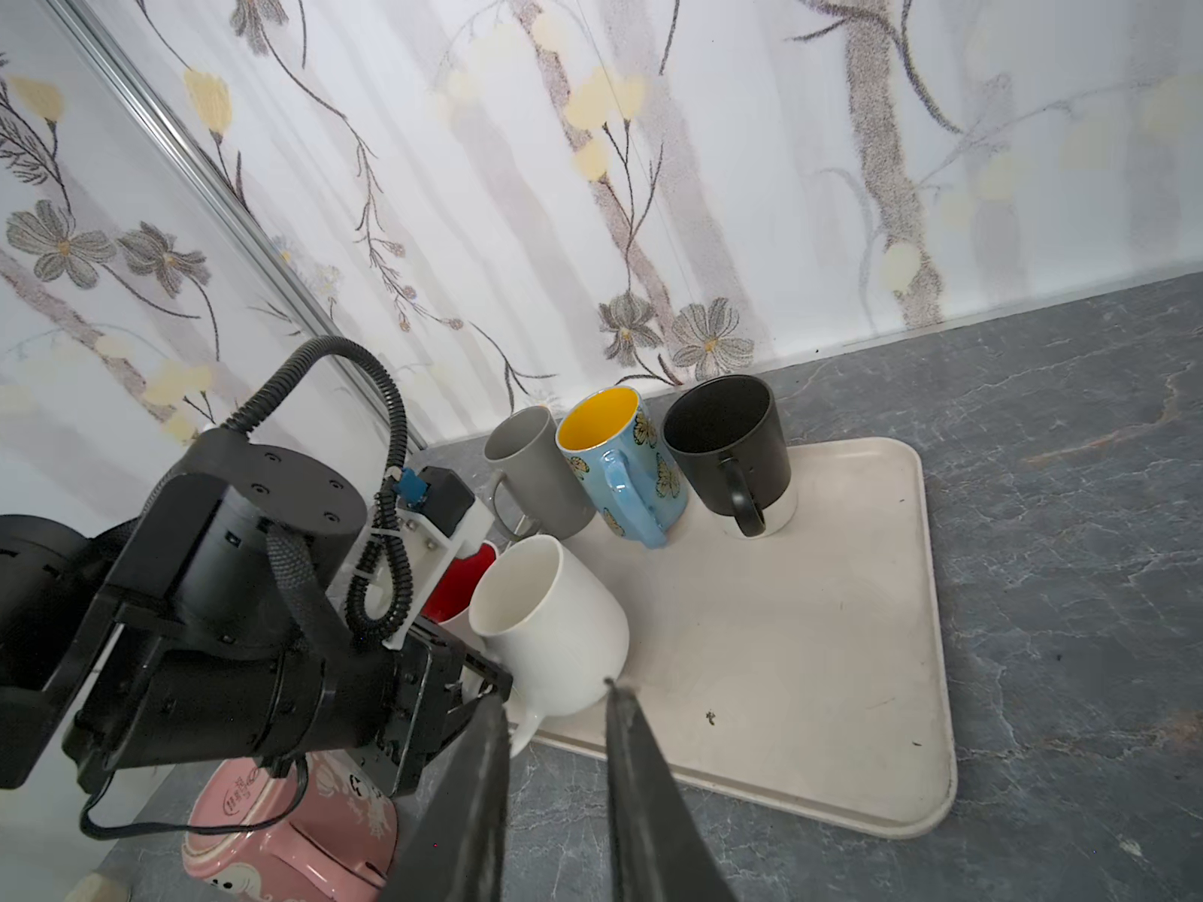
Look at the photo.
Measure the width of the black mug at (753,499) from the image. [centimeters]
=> 7.5 centimeters
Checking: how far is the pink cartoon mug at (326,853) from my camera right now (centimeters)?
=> 32.1 centimeters
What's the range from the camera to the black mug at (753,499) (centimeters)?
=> 34.9 centimeters
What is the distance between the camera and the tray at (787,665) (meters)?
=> 0.330 meters
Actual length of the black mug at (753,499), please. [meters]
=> 0.130 meters
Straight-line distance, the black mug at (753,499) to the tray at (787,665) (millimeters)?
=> 101 millimeters
